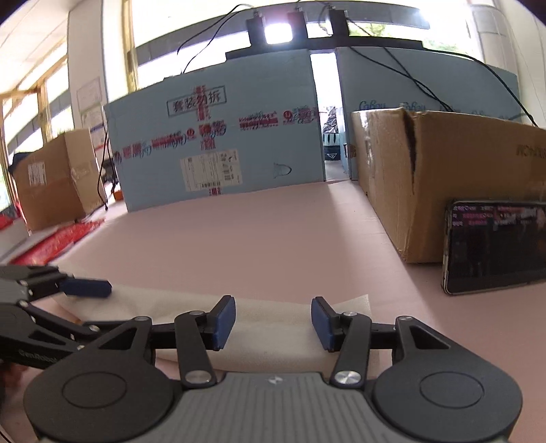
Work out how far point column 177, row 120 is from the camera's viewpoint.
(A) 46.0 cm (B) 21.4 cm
A
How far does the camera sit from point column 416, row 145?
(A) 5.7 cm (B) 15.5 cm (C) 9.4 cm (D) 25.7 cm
B
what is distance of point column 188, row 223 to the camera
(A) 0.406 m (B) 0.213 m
A
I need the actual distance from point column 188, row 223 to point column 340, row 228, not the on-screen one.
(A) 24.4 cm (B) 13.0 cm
A
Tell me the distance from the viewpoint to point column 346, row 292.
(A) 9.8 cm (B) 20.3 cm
B
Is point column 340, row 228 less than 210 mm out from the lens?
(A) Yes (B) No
B
